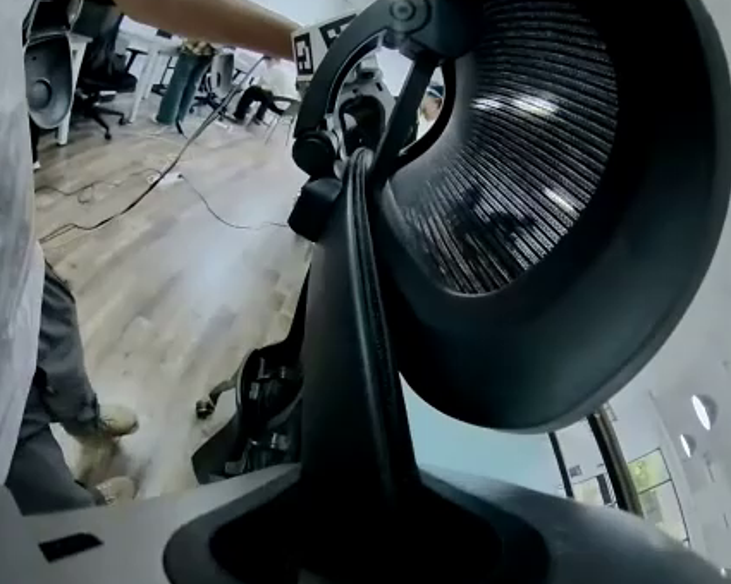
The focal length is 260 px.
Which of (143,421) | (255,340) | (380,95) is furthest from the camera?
(255,340)

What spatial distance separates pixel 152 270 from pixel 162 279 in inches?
3.79

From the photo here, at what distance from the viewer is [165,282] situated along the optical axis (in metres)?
1.304

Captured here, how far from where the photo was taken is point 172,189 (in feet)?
6.164

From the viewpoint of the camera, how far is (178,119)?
2498mm

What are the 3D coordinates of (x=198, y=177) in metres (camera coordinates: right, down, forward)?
(-1.590, -1.160, 2.199)

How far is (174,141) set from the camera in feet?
7.782

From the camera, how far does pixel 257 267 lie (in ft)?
5.979

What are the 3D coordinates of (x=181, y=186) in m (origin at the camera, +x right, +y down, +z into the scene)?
(-1.609, -0.994, 1.973)

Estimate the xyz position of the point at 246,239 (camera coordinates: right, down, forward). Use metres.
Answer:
(-0.940, -0.438, 1.968)

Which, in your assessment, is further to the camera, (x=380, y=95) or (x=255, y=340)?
(x=255, y=340)

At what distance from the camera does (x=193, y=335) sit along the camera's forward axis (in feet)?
3.923

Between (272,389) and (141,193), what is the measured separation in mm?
2255

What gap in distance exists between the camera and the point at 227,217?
6.653 ft

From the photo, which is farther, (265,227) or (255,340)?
(265,227)

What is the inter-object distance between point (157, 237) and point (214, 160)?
5.252 ft

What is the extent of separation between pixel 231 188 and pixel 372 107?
254.4 cm

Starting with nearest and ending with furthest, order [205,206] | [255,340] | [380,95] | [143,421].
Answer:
[380,95]
[143,421]
[255,340]
[205,206]

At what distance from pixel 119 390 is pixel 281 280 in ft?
4.110

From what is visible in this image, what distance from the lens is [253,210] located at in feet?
7.558

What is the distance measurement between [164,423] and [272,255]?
4.767 feet

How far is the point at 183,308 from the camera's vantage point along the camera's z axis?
1266 mm
